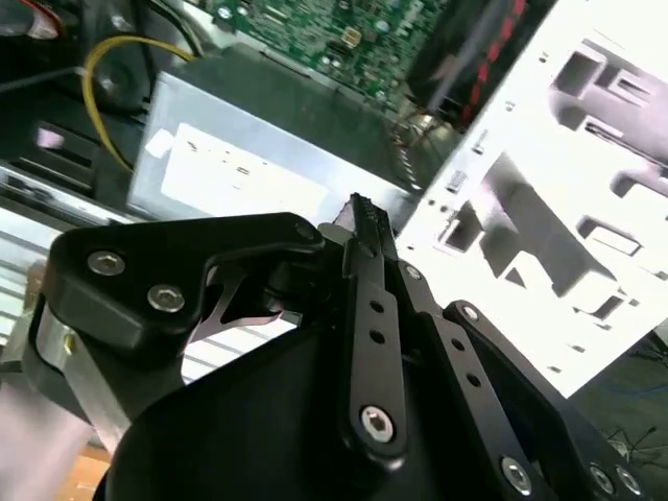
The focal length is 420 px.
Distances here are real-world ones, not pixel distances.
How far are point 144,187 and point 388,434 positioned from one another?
201mm

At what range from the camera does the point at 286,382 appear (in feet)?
0.24

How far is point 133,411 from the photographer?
0.218 ft

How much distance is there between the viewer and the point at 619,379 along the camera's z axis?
164.3cm

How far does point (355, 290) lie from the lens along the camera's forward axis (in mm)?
98

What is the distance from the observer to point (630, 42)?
311mm

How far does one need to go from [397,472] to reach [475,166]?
0.16 m

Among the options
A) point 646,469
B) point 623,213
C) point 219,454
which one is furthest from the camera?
point 646,469

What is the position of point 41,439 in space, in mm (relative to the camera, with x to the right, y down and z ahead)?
(-266, 176, 373)

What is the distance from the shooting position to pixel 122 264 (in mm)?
78

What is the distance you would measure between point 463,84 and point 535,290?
32.1 centimetres

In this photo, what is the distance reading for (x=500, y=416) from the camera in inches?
3.08

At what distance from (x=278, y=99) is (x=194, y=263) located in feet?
0.58

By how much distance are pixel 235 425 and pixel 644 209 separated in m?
0.43

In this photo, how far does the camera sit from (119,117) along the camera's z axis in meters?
0.35

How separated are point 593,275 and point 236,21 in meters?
0.30

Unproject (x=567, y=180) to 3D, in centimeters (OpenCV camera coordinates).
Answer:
(21.0, -6.0, 36.7)

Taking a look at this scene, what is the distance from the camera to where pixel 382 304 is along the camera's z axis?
98 mm

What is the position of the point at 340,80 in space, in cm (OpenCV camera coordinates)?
(0.6, -13.1, 32.4)

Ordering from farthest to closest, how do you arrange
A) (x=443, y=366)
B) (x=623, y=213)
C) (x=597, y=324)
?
(x=597, y=324) → (x=623, y=213) → (x=443, y=366)

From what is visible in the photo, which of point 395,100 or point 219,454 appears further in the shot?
point 395,100

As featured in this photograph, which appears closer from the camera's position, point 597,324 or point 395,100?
point 395,100

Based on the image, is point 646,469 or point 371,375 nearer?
point 371,375
